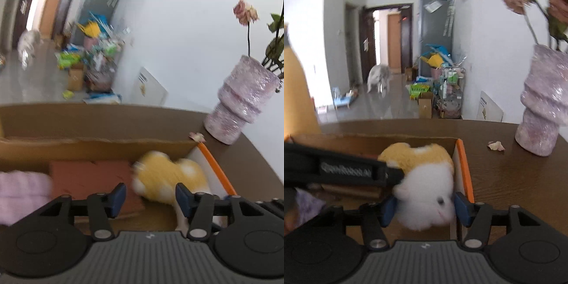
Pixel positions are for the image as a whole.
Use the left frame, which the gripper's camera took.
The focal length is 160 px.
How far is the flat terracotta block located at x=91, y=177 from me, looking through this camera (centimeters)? Maybe 17.9 cm.
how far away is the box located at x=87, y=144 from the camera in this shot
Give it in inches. About 7.1 in from the camera.
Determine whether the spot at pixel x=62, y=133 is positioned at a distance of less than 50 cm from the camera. yes
